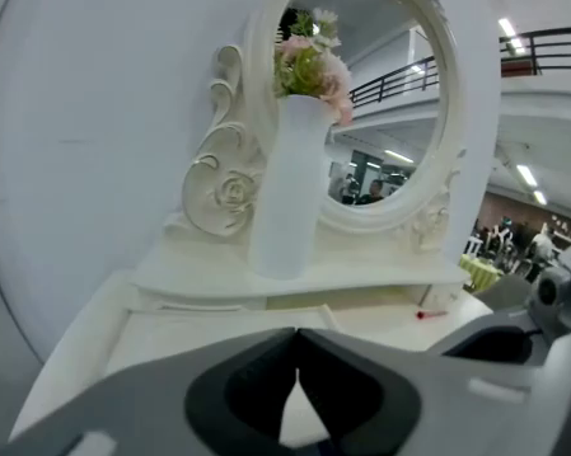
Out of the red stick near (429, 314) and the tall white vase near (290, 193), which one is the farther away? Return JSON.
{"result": "red stick"}
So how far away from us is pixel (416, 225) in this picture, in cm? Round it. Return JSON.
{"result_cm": 44}
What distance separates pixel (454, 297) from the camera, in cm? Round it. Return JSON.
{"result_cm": 38}
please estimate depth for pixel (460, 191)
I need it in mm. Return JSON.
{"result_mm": 468}
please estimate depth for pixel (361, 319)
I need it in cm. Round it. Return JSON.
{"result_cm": 33}
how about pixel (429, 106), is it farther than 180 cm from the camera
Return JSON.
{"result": true}
